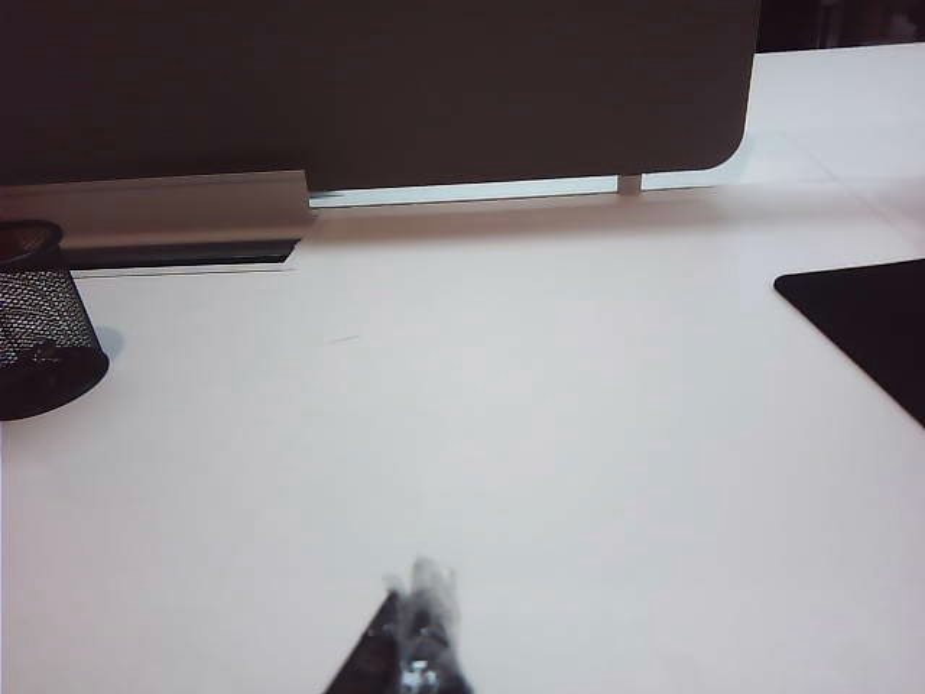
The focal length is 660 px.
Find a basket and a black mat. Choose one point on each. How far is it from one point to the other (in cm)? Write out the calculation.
Basket: at (42, 340), depth ≈ 41.3 cm
Black mat: at (867, 326), depth ≈ 42.1 cm
Offset in the image plane ≈ 52.1 cm
Depth offset = 42.1 - 41.3 = 0.8 cm
Straight-line distance = sqrt(offset in the image plane^2 + depth offset^2) = sqrt(52.1^2 + 0.8^2) = 52.1 cm
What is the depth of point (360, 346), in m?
0.453
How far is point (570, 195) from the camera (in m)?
0.676
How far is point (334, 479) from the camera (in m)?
0.338
